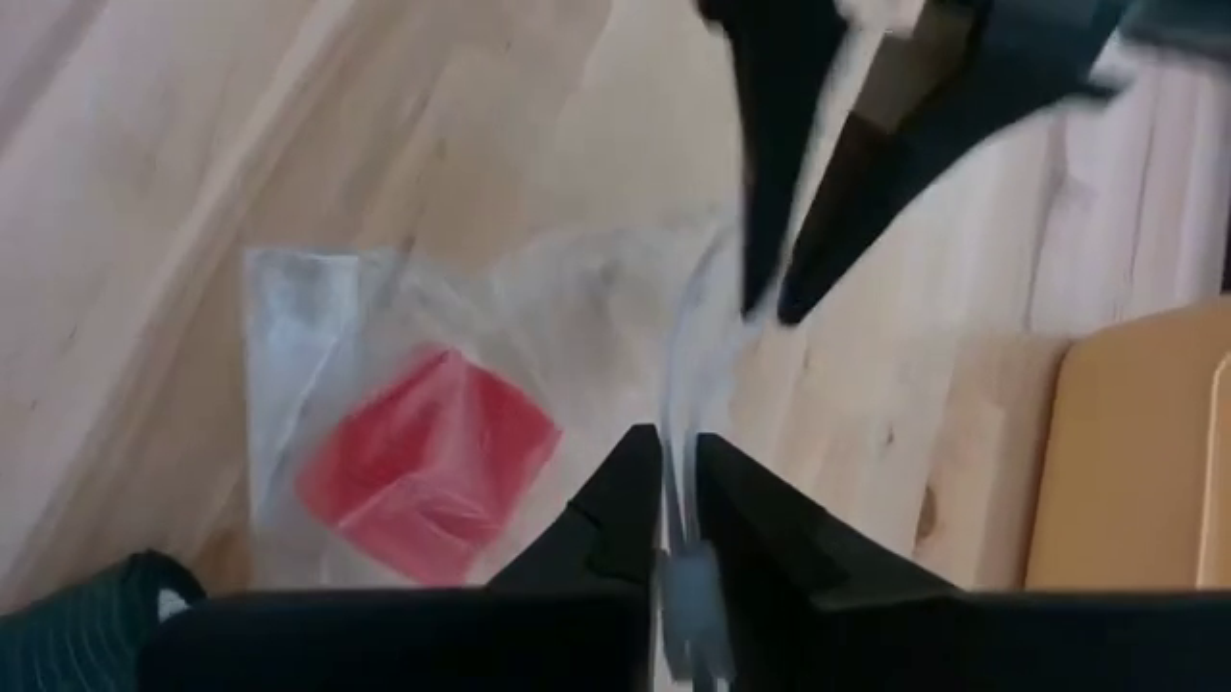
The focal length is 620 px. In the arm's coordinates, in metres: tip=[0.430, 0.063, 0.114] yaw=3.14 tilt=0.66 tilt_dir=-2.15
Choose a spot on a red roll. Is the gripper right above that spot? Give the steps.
Red roll: pixel (426, 462)
Spot straight below the gripper: (528, 458)
Error right in the image ≈ -0.032 m
Error up in the image ≈ -0.001 m
Image right, in the arm's axes = (cos(yaw), sin(yaw)) = (cos(3.14), sin(3.14)) = (-1.000, 0.002)
Image up, in the arm's axes = (-sin(yaw), cos(yaw)) = (-0.002, -1.000)
Move = error right × image right + error up × image up = -0.032 × (-1.000, 0.002) + (-0.001) × (-0.002, -1.000) = (0.032, 0.001) m
Goal = tip + move = (0.430, 0.063) + (0.032, 0.001) = (0.462, 0.064) m
Distance to move = √(0.032² + 0.001²) = 0.032 m
Lined up (within 0.02 m)? 0.032 ≥ 0.02, so no
